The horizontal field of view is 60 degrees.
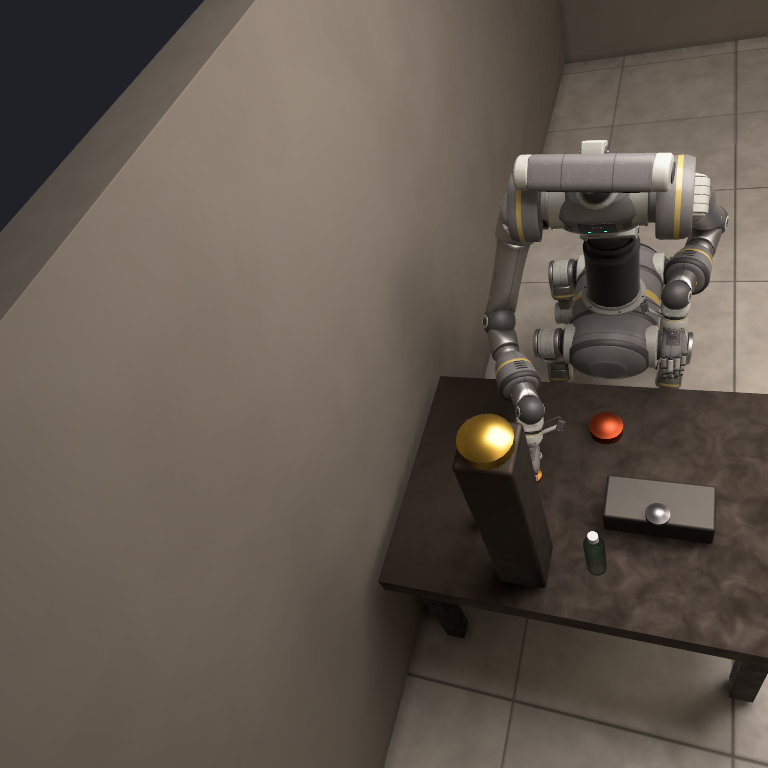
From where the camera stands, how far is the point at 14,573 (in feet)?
2.745

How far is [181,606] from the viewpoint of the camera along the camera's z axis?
1.131 m

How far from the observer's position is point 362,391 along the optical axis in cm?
173.4

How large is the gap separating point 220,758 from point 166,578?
42.8 centimetres

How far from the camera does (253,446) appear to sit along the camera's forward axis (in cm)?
129.8

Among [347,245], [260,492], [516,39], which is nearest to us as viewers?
[260,492]

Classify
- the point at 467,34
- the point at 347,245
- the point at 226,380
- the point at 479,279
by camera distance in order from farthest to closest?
the point at 479,279, the point at 467,34, the point at 347,245, the point at 226,380

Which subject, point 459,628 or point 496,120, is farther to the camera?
point 496,120

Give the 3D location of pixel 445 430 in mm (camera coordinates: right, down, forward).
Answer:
(187, 142, 2006)

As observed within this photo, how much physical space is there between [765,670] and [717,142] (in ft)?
8.673

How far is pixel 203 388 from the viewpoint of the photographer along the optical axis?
3.775 ft

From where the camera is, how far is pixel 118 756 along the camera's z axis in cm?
101.7

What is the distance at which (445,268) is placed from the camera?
228.2 cm

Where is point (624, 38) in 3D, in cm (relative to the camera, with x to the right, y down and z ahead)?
(143.2, -205.7, 392.0)

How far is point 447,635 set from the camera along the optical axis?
7.248ft

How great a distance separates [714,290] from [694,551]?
1.545 m

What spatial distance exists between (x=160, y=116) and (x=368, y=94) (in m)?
0.776

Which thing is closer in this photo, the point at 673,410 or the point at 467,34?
the point at 673,410

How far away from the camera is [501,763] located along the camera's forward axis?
76.26 inches

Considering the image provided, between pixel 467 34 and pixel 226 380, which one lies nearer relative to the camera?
pixel 226 380

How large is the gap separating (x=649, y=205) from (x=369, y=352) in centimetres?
77.7

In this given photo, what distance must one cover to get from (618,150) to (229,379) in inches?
117.70

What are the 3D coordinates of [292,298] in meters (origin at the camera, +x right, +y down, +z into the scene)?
(-0.194, -0.181, 1.397)
